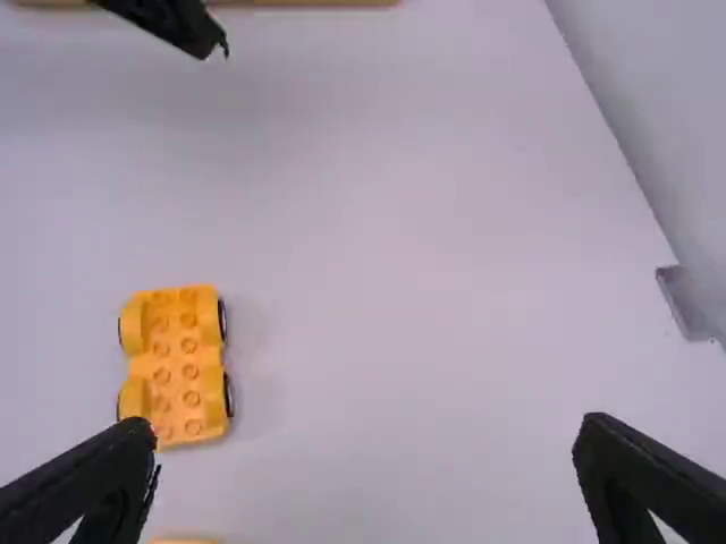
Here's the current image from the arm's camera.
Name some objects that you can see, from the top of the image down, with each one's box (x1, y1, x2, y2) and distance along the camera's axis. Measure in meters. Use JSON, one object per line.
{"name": "metal bracket", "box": [656, 265, 715, 342], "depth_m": 0.375}
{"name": "yellow toy car base", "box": [117, 286, 234, 449], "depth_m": 0.265}

